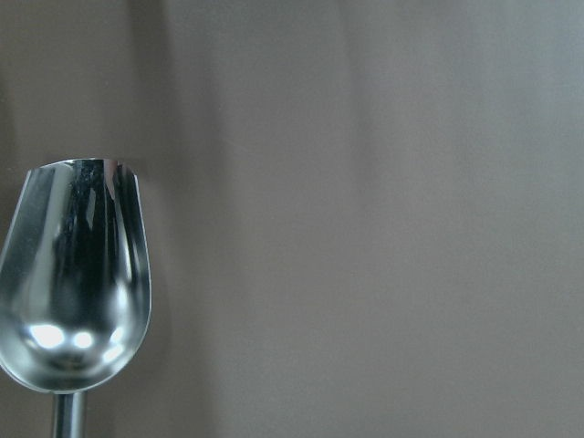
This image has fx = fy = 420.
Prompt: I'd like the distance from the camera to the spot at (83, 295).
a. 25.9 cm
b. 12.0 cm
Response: a.

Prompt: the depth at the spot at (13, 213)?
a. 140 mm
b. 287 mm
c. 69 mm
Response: b.

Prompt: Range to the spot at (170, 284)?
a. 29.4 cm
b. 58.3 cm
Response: a.

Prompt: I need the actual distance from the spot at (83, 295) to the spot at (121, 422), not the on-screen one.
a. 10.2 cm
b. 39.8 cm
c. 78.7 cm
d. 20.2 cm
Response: a.

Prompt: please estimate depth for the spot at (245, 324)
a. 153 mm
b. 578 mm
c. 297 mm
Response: c.

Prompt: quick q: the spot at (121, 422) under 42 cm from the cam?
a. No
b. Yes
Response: b.

